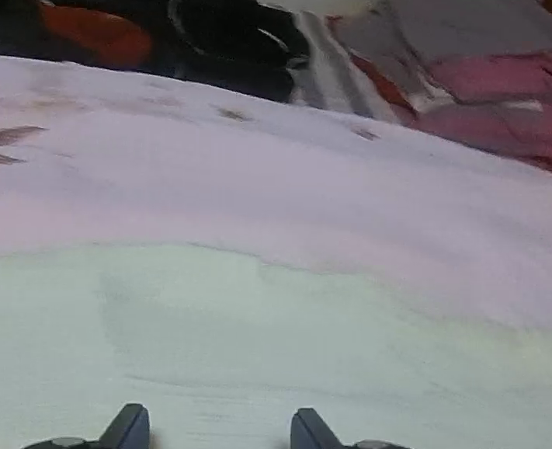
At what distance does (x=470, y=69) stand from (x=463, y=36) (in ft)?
0.478

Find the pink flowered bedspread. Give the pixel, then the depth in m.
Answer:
(158, 174), 0.311 m

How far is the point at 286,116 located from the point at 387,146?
0.078 m

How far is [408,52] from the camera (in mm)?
1408

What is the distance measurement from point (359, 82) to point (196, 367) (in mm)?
1194

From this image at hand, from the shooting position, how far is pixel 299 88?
1.198 metres

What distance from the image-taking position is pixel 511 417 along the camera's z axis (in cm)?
24.4

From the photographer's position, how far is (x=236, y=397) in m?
0.213

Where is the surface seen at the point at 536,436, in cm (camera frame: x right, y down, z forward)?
(12.5, 9.6, 23.9)

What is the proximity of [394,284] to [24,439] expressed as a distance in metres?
0.196

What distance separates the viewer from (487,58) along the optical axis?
4.168 feet

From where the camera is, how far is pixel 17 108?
1.063ft

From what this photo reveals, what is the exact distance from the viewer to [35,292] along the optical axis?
0.223 m

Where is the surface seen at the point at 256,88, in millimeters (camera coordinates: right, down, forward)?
(-33, -252, 1054)

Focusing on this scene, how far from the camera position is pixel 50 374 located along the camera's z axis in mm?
197

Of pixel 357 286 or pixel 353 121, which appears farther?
pixel 353 121

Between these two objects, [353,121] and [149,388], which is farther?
[353,121]

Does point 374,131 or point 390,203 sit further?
point 374,131
